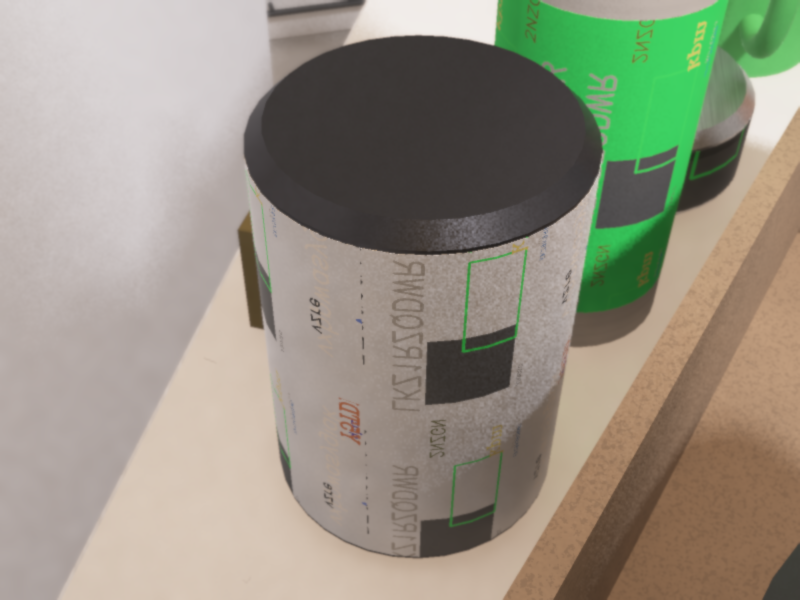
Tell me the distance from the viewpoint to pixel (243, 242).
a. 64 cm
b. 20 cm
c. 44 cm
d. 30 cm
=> d. 30 cm
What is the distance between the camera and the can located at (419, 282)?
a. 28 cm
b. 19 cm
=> b. 19 cm
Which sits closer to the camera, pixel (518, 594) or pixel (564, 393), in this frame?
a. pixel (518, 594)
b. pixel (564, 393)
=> a. pixel (518, 594)
